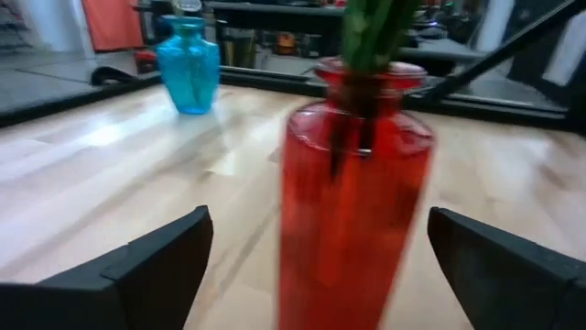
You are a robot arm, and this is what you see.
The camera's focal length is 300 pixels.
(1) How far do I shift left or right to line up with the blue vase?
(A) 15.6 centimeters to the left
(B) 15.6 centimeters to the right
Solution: A
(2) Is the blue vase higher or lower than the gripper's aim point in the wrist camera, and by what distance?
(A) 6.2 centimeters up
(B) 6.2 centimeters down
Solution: A
